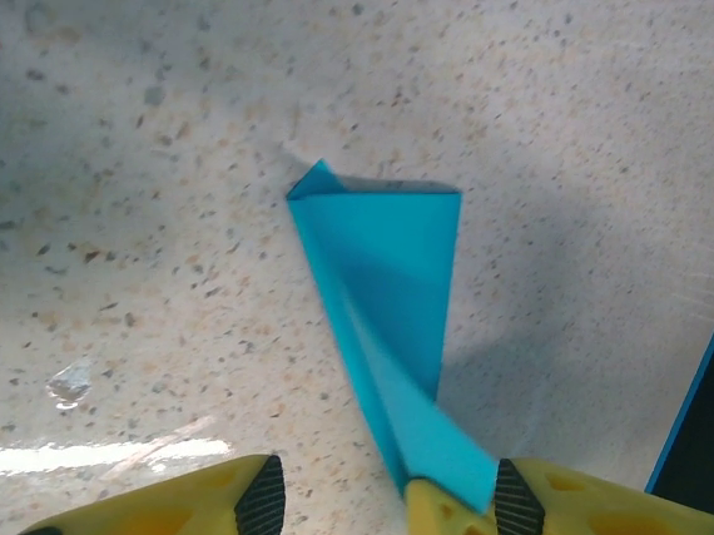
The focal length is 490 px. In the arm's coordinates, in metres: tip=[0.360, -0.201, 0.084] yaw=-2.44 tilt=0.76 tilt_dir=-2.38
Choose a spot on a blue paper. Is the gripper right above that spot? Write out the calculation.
Blue paper: pixel (378, 247)
Where the gripper would land: (220, 343)
Error right in the picture ~ 0.060 m
Error up in the picture ~ 0.016 m
Picture right, in the arm's axes = (cos(yaw), sin(yaw)) = (cos(-2.44), sin(-2.44)) = (-0.764, -0.645)
Picture up, in the arm's axes = (-sin(yaw), cos(yaw)) = (0.645, -0.764)
Move = error right * picture right + error up * picture up = 0.060 * (-0.764, -0.645) + 0.016 * (0.645, -0.764) = (-0.036, -0.051) m
Target = tip + move = (0.360, -0.201) + (-0.036, -0.051) = (0.324, -0.252) m
Length of the move = sqrt((-0.036)**2 + (-0.051)**2) = 0.062 m
Lined up (within 0.02 m)? 0.062 >= 0.02, so no
